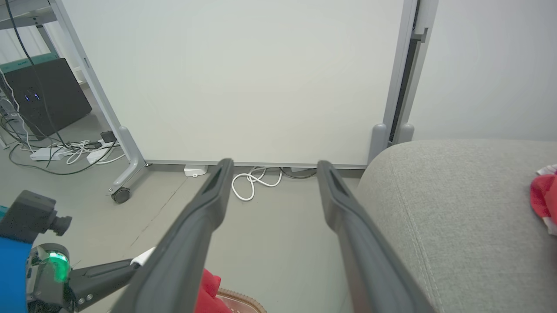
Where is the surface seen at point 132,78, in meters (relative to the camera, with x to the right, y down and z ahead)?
(-0.492, -0.259, 0.713)

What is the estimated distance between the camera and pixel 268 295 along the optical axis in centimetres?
50.8

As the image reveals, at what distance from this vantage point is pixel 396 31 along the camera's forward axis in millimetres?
515

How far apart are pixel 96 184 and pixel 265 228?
0.834 m

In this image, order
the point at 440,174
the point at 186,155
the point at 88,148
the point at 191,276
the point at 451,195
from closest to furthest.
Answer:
the point at 191,276
the point at 451,195
the point at 440,174
the point at 186,155
the point at 88,148

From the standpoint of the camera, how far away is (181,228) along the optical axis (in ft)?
0.228

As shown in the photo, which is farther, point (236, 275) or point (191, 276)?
point (236, 275)

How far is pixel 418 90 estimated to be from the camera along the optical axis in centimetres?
58.4

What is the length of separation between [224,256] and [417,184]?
0.529 meters

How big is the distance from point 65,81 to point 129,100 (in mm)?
1533

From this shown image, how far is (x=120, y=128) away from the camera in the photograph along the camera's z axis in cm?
84.2

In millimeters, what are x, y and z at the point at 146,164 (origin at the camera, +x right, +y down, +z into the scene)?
(-630, 48, 1023)

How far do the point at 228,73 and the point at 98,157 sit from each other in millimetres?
984

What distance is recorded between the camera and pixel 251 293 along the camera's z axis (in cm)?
51.7

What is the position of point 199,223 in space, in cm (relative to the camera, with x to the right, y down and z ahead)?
(-2.6, 2.3, 7.2)

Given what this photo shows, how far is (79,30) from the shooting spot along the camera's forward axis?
64.4 cm

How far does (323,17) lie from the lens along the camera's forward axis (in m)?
0.525

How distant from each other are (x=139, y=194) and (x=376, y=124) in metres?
0.932

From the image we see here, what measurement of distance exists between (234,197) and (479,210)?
0.695 metres

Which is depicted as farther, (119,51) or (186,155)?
(186,155)

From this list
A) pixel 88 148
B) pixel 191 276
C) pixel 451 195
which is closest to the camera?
pixel 191 276

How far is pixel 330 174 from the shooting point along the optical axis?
0.302 feet

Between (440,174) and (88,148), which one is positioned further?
(88,148)
